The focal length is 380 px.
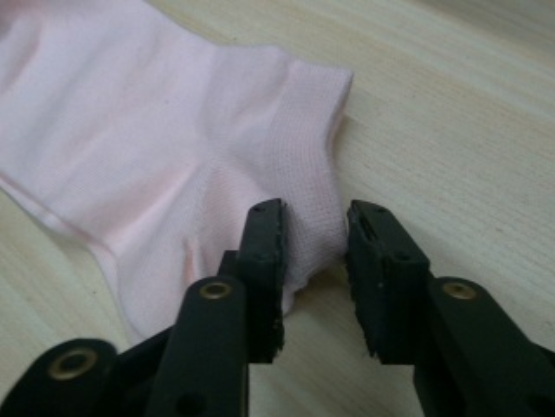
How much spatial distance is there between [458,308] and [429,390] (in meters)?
0.02

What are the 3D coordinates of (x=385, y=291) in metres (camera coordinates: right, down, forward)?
(0.021, 0.016, 0.072)

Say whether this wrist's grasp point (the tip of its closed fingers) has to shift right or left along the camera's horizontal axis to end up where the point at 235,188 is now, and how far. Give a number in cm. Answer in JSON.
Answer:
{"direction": "left", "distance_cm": 2.2}

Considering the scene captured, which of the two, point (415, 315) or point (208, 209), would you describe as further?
point (208, 209)

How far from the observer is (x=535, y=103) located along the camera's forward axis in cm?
12.3

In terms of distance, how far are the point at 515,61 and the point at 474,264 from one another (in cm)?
7.4

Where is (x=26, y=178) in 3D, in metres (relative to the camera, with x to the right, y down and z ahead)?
(-0.092, -0.011, 0.140)

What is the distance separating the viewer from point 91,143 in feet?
0.41

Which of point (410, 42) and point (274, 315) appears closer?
point (274, 315)

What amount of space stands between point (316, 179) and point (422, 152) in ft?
0.16

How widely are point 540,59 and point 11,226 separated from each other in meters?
0.20

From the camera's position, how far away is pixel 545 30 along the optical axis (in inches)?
5.12

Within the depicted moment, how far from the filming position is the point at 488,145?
0.12 m

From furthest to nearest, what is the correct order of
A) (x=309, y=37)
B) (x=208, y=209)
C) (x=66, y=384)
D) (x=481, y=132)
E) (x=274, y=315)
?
(x=309, y=37), (x=481, y=132), (x=208, y=209), (x=274, y=315), (x=66, y=384)

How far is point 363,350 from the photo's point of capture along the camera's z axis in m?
0.11

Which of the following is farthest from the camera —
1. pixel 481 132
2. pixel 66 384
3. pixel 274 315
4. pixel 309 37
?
pixel 309 37

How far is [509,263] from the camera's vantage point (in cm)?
11.0

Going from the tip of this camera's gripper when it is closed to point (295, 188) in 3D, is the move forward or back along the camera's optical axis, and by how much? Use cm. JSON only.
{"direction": "back", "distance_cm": 1.7}

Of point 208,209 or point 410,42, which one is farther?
point 410,42

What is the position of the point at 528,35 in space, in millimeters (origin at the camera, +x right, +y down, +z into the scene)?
(89, -61, 130)

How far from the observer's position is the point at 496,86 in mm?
127

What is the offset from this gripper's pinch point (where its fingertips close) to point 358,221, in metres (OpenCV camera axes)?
(0.008, -0.003, -0.025)

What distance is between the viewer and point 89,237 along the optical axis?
123mm

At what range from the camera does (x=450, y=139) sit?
12.3cm

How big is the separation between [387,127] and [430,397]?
88 millimetres

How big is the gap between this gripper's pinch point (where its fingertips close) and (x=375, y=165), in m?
0.03

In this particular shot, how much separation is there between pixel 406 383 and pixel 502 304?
36mm
